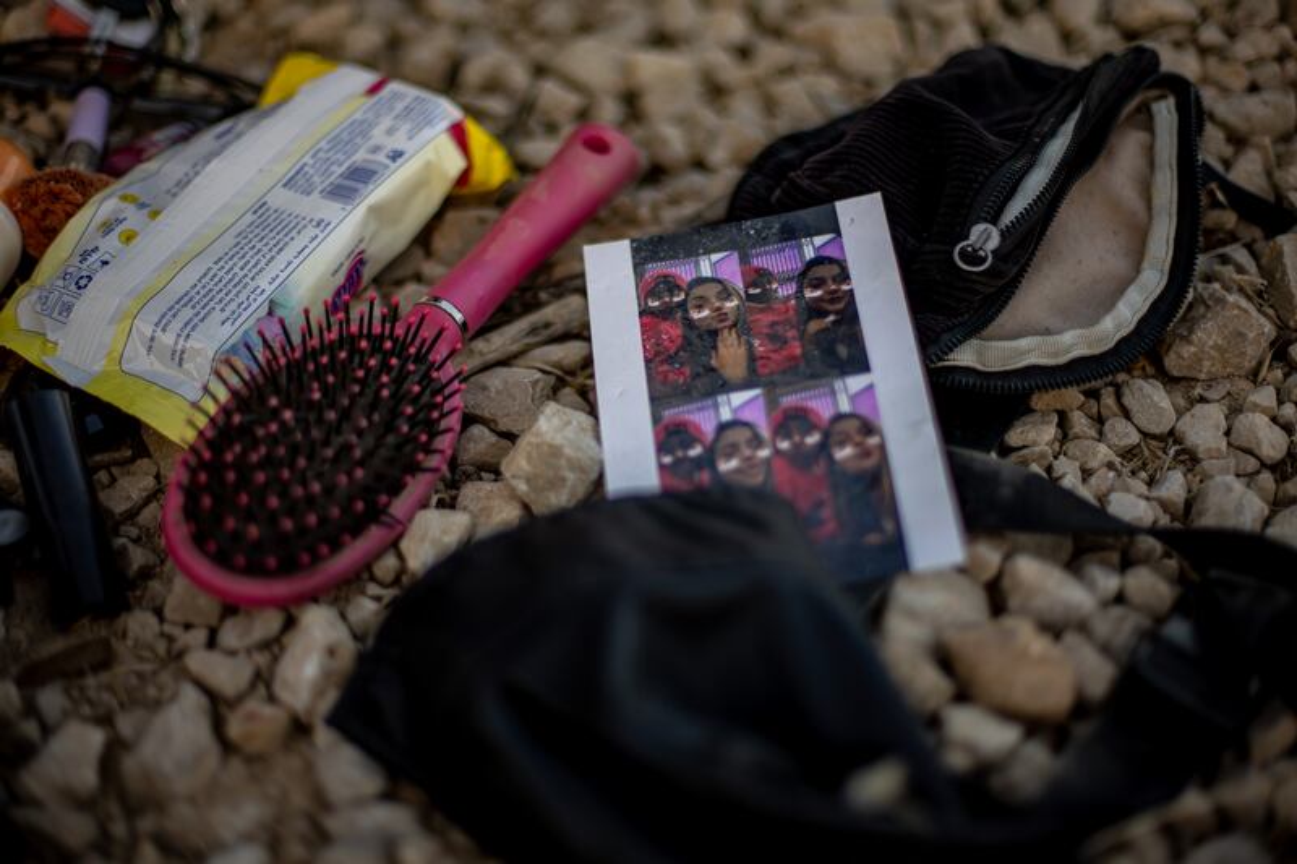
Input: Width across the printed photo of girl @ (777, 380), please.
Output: 110 mm
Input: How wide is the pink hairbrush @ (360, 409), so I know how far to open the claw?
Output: 64 mm
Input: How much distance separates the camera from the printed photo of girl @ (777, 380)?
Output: 436 mm
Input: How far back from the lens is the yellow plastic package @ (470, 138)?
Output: 513 mm
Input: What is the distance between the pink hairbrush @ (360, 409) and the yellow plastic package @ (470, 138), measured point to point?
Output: 155 mm
